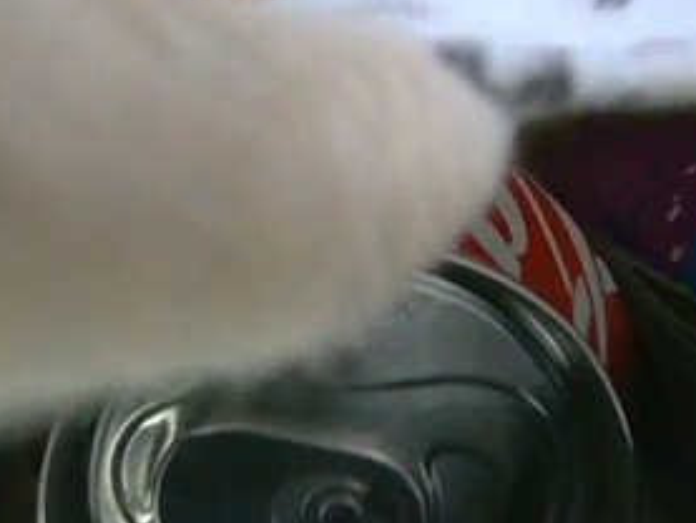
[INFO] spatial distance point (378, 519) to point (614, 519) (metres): 0.02
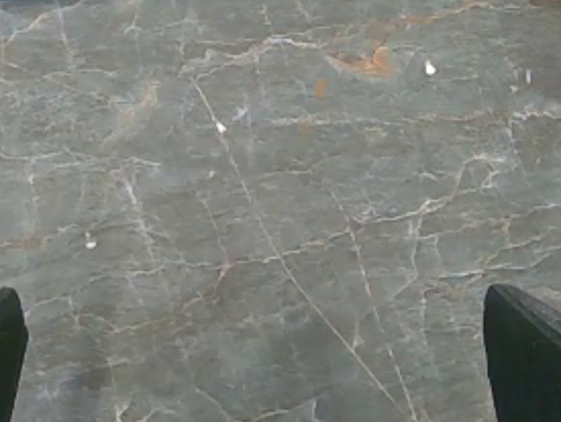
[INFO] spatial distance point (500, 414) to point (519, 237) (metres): 0.11
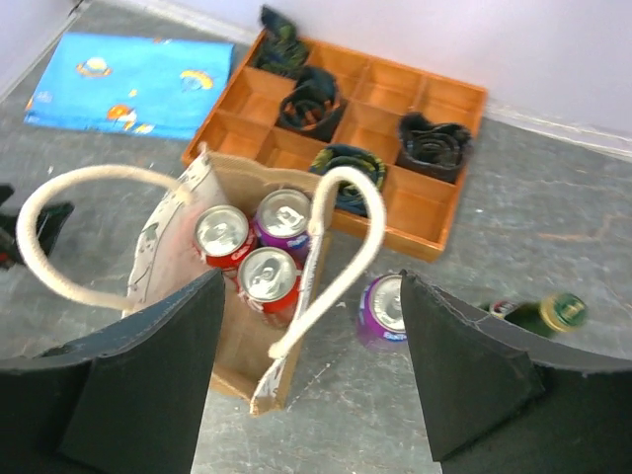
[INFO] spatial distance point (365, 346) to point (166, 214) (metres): 0.26
